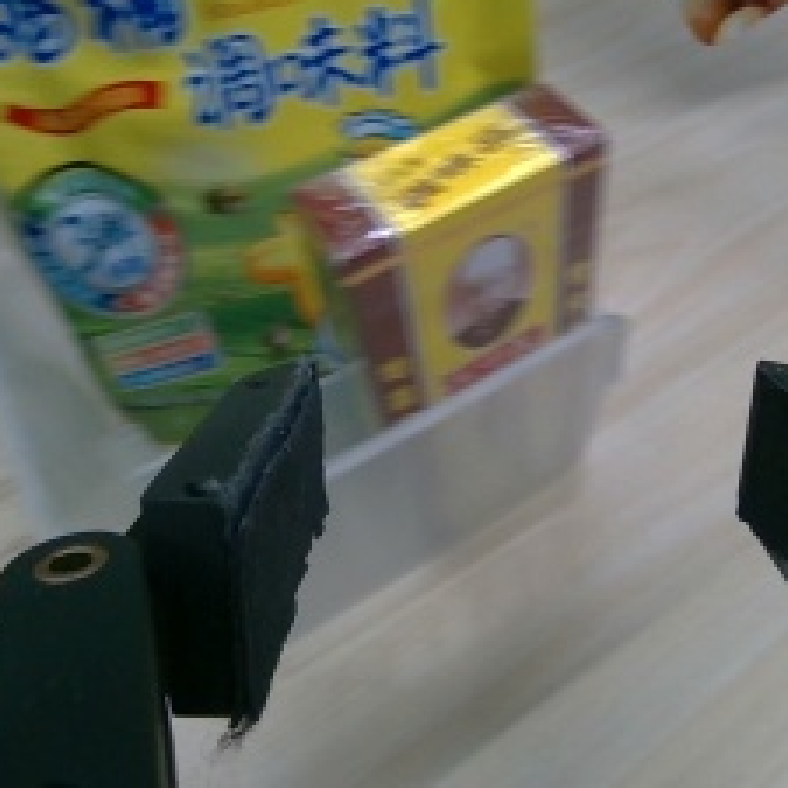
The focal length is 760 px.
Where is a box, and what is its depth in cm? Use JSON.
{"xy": [450, 225], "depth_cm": 14.3}
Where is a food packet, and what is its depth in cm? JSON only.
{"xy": [155, 78], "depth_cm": 17.2}
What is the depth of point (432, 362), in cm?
16.9
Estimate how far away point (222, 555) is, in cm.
6.8
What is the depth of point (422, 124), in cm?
18.6
